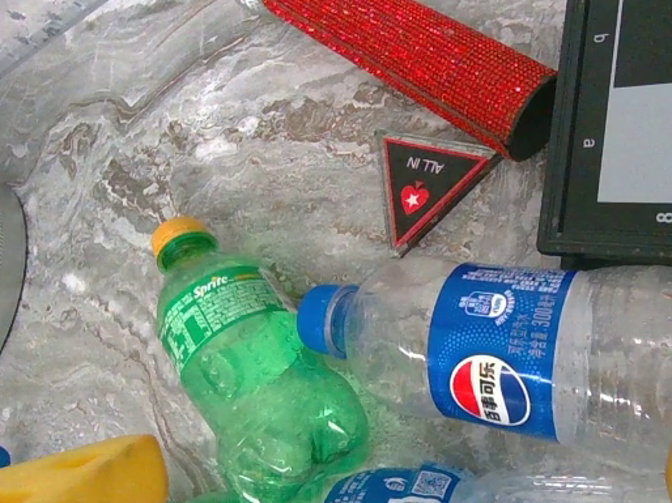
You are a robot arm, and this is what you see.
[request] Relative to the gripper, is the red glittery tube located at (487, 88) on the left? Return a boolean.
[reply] False
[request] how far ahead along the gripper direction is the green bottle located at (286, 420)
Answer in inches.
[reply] To be level with the green bottle located at (286, 420), the gripper must still advance 3.2in.
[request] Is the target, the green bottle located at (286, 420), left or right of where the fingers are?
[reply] To line up with the green bottle located at (286, 420), the gripper must shift left.
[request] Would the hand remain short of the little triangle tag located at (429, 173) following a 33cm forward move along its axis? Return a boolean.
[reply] False
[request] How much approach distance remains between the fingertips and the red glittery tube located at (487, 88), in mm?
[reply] Only counting the approach direction, the red glittery tube located at (487, 88) is forward of the fingertip plane by 142mm.
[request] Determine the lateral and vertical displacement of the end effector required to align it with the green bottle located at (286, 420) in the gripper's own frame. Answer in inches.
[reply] To center the green bottle located at (286, 420) on the tool axis, the gripper moves 1.9in left and 2.6in down.
